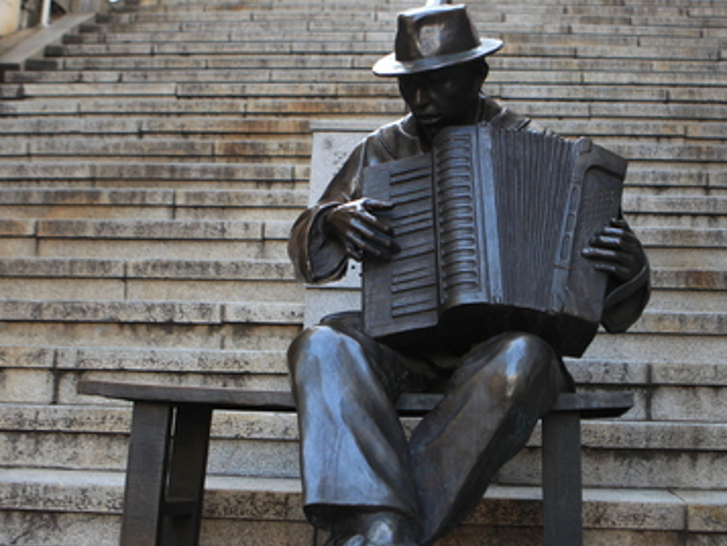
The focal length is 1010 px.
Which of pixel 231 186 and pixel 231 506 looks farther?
pixel 231 186

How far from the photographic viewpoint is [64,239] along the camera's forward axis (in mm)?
5934

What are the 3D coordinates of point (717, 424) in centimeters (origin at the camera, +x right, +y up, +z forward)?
(139, -59, 390)

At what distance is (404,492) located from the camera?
2652 mm

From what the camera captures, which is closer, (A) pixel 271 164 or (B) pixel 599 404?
(B) pixel 599 404

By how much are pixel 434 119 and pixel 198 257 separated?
2.82 meters

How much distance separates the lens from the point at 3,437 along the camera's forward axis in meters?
4.26

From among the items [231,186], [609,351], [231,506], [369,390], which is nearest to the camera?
[369,390]

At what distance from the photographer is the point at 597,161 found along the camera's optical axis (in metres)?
3.01

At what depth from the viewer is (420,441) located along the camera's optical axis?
2.79 metres

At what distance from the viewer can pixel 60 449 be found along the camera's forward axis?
422 cm

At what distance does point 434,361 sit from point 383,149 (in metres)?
0.79

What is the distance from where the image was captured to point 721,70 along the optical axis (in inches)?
319

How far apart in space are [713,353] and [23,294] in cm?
354

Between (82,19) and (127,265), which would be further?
(82,19)

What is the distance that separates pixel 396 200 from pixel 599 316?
0.70m

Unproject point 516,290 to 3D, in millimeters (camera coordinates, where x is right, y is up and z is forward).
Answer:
(434, -49, 2850)

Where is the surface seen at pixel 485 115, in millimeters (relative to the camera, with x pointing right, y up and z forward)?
(415, 535, 3382)

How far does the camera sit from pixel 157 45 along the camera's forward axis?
9390 mm

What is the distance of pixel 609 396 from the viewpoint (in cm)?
291

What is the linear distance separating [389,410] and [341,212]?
648 millimetres

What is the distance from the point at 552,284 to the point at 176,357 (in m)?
2.21

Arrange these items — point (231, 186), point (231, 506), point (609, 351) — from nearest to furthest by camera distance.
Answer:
point (231, 506) → point (609, 351) → point (231, 186)
